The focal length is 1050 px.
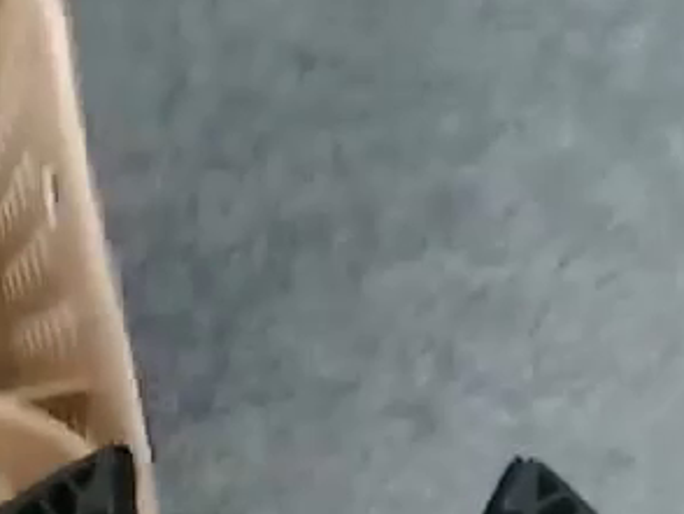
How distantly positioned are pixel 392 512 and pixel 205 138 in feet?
0.442

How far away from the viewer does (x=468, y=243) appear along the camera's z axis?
0.364 m

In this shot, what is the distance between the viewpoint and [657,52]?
15.63 inches

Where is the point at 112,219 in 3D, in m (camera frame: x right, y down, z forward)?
(-0.070, -0.012, 0.318)

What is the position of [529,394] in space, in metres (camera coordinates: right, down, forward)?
(0.062, 0.047, 0.368)

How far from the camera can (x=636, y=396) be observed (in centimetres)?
38.5

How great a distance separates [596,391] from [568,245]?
51 millimetres

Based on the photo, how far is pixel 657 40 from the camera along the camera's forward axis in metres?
0.397

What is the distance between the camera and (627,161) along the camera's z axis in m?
0.389

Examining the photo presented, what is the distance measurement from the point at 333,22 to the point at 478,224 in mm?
83

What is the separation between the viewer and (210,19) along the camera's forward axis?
33.6cm

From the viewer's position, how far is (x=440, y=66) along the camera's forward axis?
0.365m

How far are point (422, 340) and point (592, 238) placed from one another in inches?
2.87

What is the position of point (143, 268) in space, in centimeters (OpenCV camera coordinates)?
(-6.1, 0.3, 32.0)

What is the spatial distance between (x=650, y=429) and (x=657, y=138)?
102 millimetres

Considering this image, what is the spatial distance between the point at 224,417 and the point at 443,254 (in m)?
0.092

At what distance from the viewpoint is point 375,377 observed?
347mm

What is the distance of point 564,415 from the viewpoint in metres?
0.373
